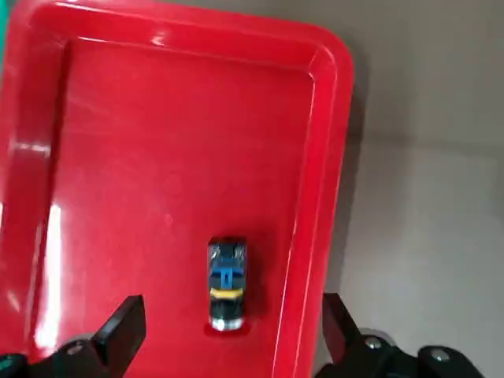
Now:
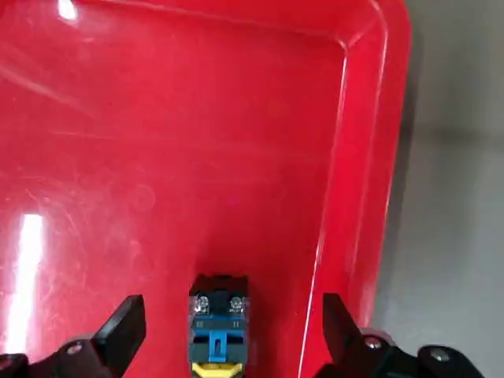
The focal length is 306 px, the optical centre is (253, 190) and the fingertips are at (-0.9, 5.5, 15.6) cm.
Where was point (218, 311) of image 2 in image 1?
[226, 256]
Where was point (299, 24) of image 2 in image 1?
[279, 61]
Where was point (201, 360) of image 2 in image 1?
[216, 287]
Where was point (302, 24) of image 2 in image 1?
[281, 61]
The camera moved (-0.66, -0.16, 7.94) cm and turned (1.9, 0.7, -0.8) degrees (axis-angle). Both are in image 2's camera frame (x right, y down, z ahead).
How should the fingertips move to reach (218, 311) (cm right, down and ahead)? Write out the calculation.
Same point in image 1: (226, 256)
Lens distortion: small
Corrected for the turn = (226, 256) rotated by (-1.9, -0.7, 0.8) degrees = (221, 266)
Shift in y = 266 − 311 = -45 px
Pixels from centre = 266 − 190 = 76 px
Depth = (focal length × move down − pixels from centre × move ahead) / shift = (306 × (-0.16) − 76 × 7.94) / (-45) = (-48.96 − 603.44) / (-45) = -652.4 / (-45) = 14.5 cm
Right of the camera = (x − centre x) × depth / focal length = (218 − 253) × 14.5 / 306 = -1.7 cm
Down from the camera = (y − centre y) × depth / focal length = (311 − 190) × 14.5 / 306 = 5.7 cm
Offset = (right, down, depth) − fingertips = (-1.7, 5.7, 14.5) − (-0.9, 5.5, 15.6) = (-0.8, 0.2, -1.1) cm
Would closing now pinch that exact spot? yes
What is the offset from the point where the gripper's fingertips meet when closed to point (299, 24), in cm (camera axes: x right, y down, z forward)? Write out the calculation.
Same point in image 1: (279, 61)
Lens distortion: small
Corrected for the turn = (279, 61) rotated by (-1.9, -0.7, 0.8) degrees = (277, 73)
Shift in y = 73 − 24 = 49 px
Pixels from centre = 73 − 190 = -117 px
Depth = (focal length × move down − pixels from centre × move ahead) / shift = (306 × (-0.16) − (-117) × 7.94) / 49 = (-48.96 − (-928.98)) / 49 = 880.02 / 49 = 18.0 cm
Right of the camera ≈ 2.8 cm
Down from the camera ≈ -9.9 cm
Offset = (right, down, depth) − fingertips = (2.8, -9.9, 18.0) − (-0.9, 5.5, 15.6) = (3.7, -15.4, 2.4) cm
Would closing now pinch that exact spot? no
